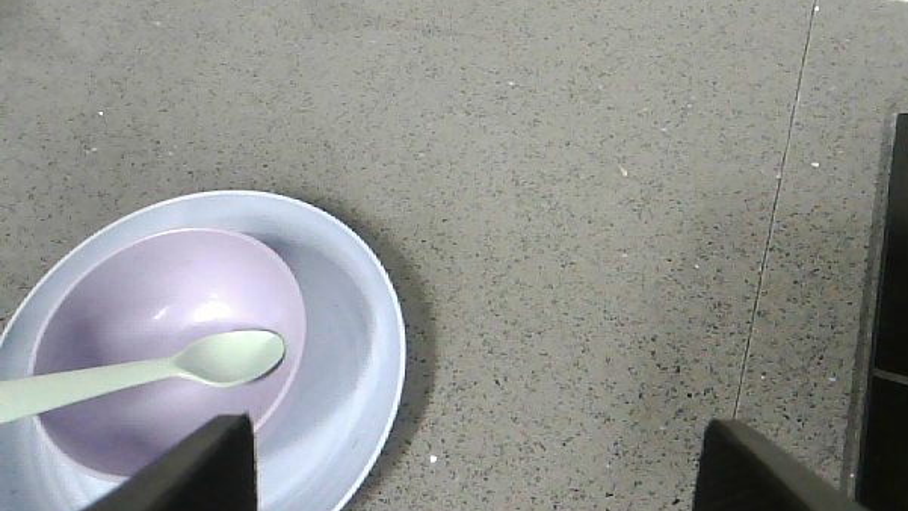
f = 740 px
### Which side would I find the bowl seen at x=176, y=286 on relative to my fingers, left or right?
left

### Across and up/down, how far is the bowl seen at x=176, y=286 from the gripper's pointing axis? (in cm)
left 17.3 cm, then down 8.4 cm

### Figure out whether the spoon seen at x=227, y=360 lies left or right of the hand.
left

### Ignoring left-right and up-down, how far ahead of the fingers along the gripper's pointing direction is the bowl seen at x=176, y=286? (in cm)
29.9 cm

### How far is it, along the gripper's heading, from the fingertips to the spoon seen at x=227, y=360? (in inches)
10.4 in

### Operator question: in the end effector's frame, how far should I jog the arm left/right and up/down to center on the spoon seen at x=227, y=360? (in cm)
left 13.7 cm, then down 11.4 cm

